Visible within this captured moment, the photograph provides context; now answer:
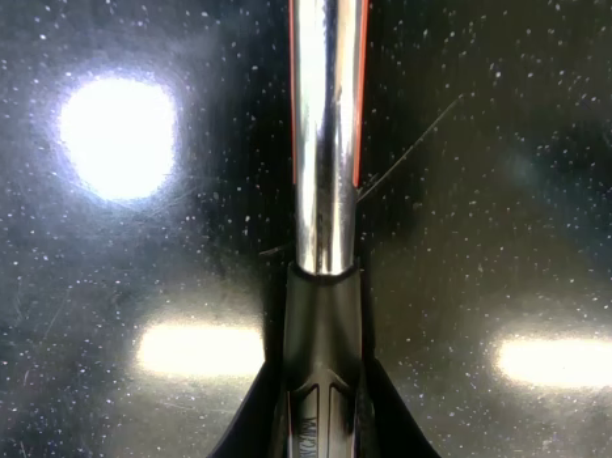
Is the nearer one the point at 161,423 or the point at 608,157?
the point at 608,157

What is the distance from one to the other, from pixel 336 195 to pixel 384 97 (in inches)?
0.69

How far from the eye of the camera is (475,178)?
0.247 ft

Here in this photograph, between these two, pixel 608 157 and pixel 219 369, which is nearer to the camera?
pixel 608 157

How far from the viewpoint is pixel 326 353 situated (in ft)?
0.271

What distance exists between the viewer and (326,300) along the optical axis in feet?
0.261

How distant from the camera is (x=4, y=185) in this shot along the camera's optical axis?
2.95 inches

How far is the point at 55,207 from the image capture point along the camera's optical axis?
7.7cm

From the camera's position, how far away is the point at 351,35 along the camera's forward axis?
0.060m

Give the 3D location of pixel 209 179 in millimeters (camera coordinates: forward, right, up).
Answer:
(75, -17, 8)

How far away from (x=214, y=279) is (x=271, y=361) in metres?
0.025

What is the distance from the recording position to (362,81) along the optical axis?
6.5 centimetres

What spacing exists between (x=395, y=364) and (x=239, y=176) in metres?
0.056

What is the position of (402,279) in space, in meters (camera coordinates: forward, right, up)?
(0.086, 0.020, -0.010)

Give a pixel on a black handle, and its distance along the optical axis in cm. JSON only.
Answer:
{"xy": [323, 374], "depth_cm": 8.4}

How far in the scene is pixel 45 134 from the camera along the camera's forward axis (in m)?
0.071

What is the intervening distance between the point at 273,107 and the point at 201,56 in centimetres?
1.3

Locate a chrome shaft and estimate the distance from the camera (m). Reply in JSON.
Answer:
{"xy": [325, 139], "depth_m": 0.067}
